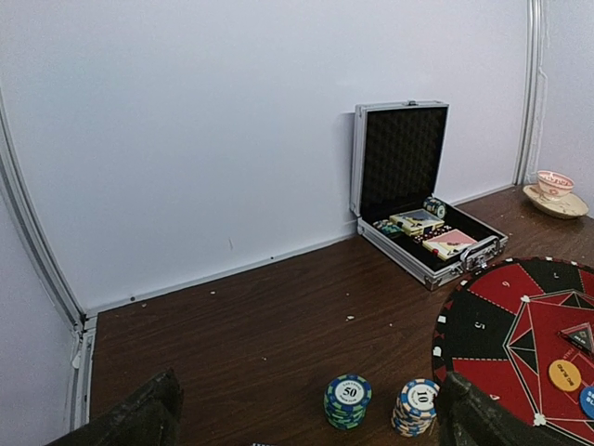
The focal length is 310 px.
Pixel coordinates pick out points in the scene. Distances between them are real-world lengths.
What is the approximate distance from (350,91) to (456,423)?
0.52 meters

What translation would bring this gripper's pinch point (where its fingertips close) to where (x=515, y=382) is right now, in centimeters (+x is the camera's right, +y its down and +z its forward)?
(24.1, 12.0, 18.4)

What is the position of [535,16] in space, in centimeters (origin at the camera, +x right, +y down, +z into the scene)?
(66.1, -61.9, 57.9)

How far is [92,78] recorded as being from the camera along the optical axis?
0.32 meters

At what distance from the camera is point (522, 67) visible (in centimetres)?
66.0

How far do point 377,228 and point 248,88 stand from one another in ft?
1.06

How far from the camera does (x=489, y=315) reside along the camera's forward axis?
37.5 cm

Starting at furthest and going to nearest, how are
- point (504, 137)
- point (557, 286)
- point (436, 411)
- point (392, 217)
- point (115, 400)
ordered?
point (504, 137) → point (392, 217) → point (557, 286) → point (115, 400) → point (436, 411)

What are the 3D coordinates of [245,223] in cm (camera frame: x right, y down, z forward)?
(-10.2, -1.5, 52.1)

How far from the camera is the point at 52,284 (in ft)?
1.25

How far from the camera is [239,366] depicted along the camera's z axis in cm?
34.3

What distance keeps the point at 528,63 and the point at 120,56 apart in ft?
3.27

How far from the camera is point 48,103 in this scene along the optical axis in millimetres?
306

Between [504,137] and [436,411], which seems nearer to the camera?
[436,411]

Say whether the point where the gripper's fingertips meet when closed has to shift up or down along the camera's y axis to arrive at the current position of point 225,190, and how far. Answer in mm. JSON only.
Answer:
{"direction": "up", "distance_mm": 120}

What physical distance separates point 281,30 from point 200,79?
145 mm

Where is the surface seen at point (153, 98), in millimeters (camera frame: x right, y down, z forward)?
(-213, -186, 376)

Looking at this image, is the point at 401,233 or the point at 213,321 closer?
the point at 213,321

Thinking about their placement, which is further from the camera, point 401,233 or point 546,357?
point 401,233

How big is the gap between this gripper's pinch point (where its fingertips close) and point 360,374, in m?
0.26

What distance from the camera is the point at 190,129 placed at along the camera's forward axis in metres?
0.42

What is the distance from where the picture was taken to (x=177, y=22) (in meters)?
0.34

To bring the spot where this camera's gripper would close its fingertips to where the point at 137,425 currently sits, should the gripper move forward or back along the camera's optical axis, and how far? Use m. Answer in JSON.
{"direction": "back", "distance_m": 0.027}

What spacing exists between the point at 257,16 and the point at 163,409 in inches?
18.91

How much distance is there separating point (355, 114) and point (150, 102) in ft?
1.05

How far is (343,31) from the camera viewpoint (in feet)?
1.46

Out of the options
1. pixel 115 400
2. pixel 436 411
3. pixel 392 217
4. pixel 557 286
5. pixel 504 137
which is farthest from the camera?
pixel 504 137
